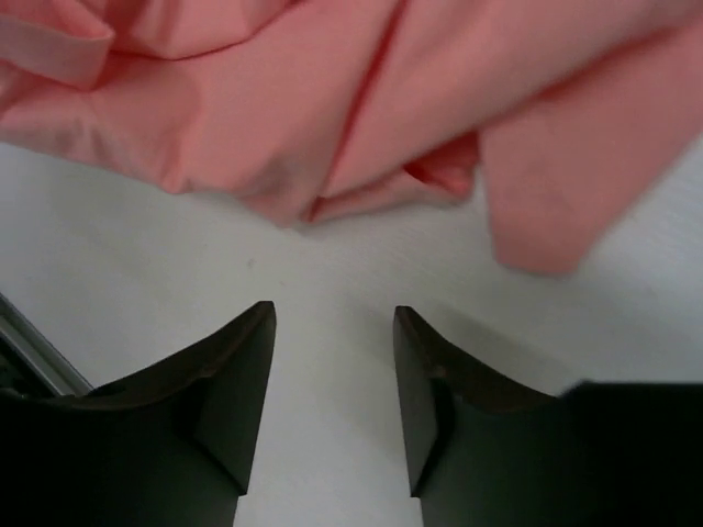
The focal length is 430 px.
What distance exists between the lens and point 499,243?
0.188m

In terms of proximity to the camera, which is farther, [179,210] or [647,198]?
[179,210]

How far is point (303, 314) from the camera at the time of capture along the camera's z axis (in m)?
0.254

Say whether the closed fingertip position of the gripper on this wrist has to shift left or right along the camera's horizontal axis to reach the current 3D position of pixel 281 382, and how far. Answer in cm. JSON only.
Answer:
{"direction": "left", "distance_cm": 3.8}

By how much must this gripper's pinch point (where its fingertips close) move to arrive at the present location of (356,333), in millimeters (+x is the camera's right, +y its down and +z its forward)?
(9, 18, 88)

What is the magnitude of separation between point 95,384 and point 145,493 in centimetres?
39.2

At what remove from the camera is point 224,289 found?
28.3 centimetres

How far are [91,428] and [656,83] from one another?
19.0 centimetres

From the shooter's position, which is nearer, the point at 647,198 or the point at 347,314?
the point at 647,198

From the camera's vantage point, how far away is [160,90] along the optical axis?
0.228m

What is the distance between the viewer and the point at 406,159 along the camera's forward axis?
18.4cm

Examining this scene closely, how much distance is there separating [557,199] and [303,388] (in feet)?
0.579

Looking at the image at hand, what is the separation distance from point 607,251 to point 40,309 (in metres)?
0.480

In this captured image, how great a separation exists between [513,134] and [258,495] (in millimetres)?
285

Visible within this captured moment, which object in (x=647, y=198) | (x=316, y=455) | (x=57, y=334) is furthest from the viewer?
(x=57, y=334)

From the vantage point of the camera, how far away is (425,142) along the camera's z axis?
17.6 centimetres

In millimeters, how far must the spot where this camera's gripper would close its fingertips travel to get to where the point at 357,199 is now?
79

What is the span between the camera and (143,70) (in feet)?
0.756

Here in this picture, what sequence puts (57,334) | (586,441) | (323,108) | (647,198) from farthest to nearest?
(57,334)
(323,108)
(647,198)
(586,441)

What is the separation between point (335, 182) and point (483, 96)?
72 millimetres

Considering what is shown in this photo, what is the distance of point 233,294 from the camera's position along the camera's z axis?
0.280 m

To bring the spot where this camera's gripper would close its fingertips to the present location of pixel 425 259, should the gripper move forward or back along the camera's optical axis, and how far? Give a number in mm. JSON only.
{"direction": "forward", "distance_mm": 61}

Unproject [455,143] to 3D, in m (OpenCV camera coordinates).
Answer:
(0.045, -0.055, 0.187)

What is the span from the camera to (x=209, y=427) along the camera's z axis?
0.085 meters

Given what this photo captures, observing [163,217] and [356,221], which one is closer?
[356,221]

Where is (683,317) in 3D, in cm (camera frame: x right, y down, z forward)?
(12.7, 1.8, 16.3)

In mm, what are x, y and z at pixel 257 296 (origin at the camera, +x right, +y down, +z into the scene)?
(-59, 17, 270)
